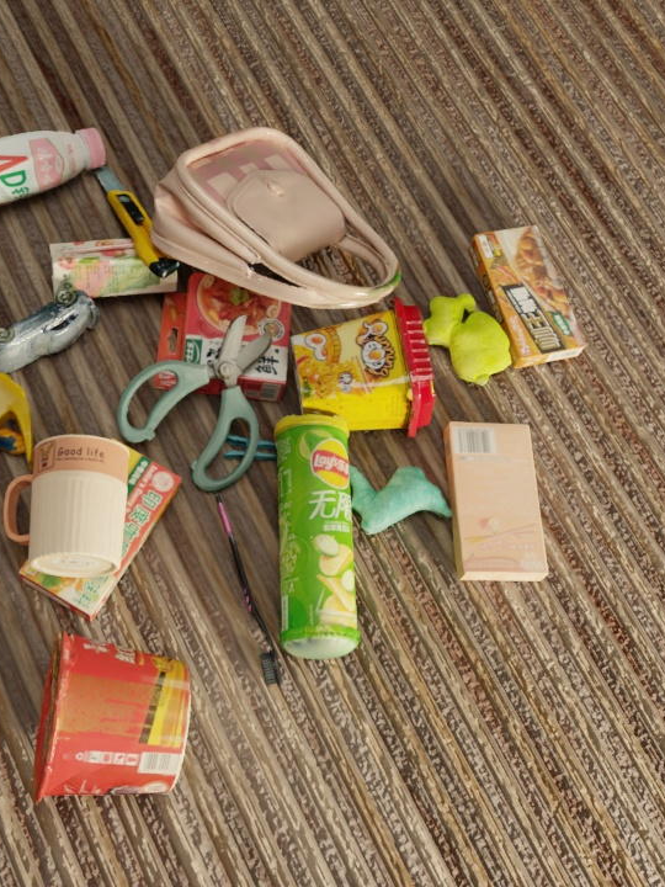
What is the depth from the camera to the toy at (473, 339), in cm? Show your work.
Opposite edges: (433, 298), (498, 372)
True size across the view ≈ 10.2 cm
Apparent size = √((498 - 433)² + (372 - 298)²) = 98 px
Focal length ≈ 1130 px
Distance = focal length · true size / apparent size = 1130 · 10.2 / 98 = 117.6 cm
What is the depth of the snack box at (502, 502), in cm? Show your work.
Opposite edges: (489, 423), (503, 580)
True size across the view ≈ 15.4 cm
Apparent size = √((503 - 489)² + (580 - 423)²) = 158 px
Distance = focal length · true size / apparent size = 1130 · 15.4 / 158 = 110.1 cm
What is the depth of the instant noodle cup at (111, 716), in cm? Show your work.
Opposite edges: (79, 635), (80, 796)
True size across the view ≈ 13.1 cm
Apparent size = √((80 - 79)² + (796 - 635)²) = 161 px
Distance = focal length · true size / apparent size = 1130 · 13.1 / 161 = 91.9 cm
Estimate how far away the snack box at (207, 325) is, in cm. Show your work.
Opposite edges: (162, 312), (288, 359)
True size across the view ≈ 13.3 cm
Apparent size = √((288 - 162)² + (359 - 312)²) = 134 px
Distance = focal length · true size / apparent size = 1130 · 13.3 / 134 = 112.2 cm
